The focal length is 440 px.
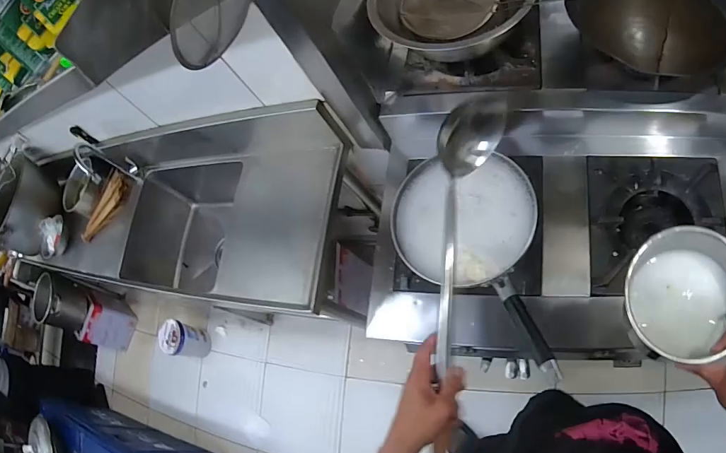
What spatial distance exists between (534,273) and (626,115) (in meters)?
0.470

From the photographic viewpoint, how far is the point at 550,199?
2.707 feet

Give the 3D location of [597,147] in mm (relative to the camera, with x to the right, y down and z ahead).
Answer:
(586, -202, 973)

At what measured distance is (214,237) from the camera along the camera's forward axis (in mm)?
1433

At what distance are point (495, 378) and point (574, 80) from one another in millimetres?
850

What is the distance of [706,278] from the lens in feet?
1.423

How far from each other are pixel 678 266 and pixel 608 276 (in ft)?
0.891

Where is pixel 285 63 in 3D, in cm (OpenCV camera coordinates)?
(-21.3, -40.9, 105.6)

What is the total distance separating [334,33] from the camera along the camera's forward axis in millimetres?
755

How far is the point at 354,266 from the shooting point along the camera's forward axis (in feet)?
4.766

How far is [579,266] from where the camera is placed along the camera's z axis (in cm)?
75.1

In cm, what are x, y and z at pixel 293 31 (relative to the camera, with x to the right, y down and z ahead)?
(-13.6, -33.5, 70.6)

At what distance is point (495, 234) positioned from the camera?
0.757 m

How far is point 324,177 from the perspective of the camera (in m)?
0.984

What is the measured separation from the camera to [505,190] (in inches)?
30.61
